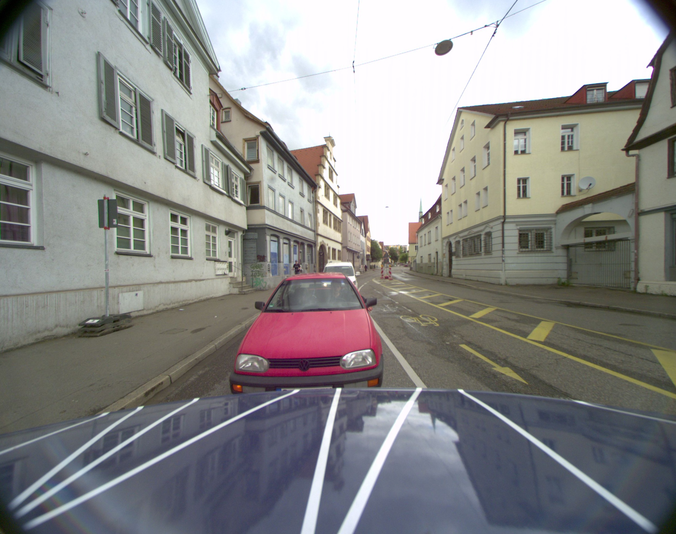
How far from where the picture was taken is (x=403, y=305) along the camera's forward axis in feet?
31.4

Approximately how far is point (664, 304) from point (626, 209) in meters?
5.19

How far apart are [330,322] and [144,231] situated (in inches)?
285

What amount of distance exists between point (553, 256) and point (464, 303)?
10.2m

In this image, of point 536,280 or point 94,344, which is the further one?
point 536,280

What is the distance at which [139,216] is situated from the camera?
7.11m

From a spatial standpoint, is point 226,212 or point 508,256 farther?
point 508,256

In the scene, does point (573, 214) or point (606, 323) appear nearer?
point (606, 323)

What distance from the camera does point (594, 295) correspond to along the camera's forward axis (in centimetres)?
1104

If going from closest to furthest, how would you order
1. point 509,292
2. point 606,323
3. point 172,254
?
point 606,323 < point 172,254 < point 509,292

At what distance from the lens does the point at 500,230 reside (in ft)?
51.3

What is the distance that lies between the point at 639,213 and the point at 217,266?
19.0 meters

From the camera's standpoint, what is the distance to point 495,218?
16.1 metres

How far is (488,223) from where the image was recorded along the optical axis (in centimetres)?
1707

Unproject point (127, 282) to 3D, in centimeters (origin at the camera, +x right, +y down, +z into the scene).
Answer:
(-576, 35, 646)

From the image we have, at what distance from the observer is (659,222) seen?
9.82m

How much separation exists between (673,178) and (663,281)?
4106mm

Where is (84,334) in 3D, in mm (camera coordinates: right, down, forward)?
(-5105, 1302, 4761)

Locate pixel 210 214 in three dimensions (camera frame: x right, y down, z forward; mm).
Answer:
(-5457, -2346, 10044)

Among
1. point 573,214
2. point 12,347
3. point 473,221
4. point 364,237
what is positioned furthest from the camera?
point 364,237

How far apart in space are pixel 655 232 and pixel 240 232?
754 inches

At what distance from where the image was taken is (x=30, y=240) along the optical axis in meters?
4.53

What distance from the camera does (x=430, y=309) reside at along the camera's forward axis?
869 centimetres
